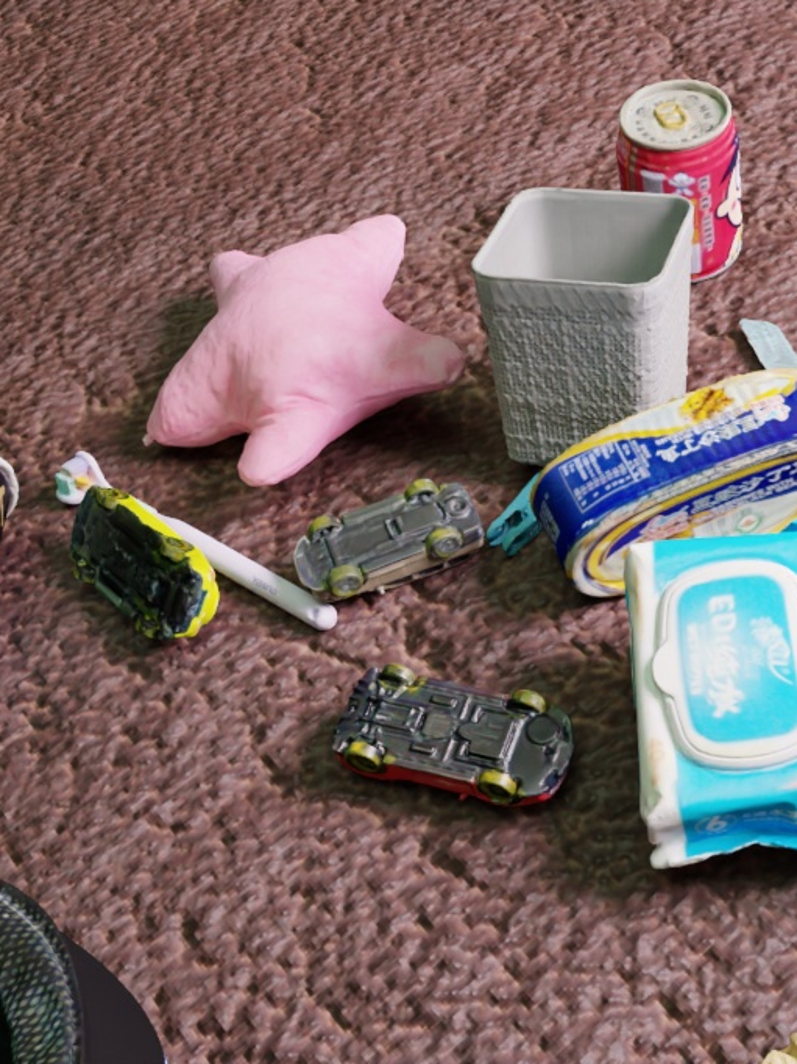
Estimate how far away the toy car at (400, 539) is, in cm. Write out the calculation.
Opposite edges: (296, 575), (474, 507)
Real size ≈ 9.2 cm
Size in the image = sqrt((474 - 296)^2 + (575 - 507)^2) = 191 px
Focal length ≈ 1430 px
Distance = focal length * real size / size in the image = 1430 * 9.2 / 191 = 68.9 cm
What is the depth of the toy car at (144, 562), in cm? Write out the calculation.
Opposite edges: (78, 504), (207, 623)
Real size ≈ 8.7 cm
Size in the image = sqrt((207 - 78)^2 + (623 - 504)^2) = 176 px
Distance = focal length * real size / size in the image = 1430 * 8.7 / 176 = 70.7 cm
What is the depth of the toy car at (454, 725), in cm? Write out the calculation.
Opposite edges: (340, 715), (572, 761)
Real size ≈ 10.2 cm
Size in the image = sqrt((572 - 340)^2 + (761 - 715)^2) = 237 px
Distance = focal length * real size / size in the image = 1430 * 10.2 / 237 = 61.5 cm
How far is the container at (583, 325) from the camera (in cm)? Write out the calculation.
Opposite edges: (541, 186), (541, 466)
Real size ≈ 13.7 cm
Size in the image = 466 - 186 = 280 px
Distance = focal length * real size / size in the image = 1430 * 13.7 / 280 = 70.0 cm
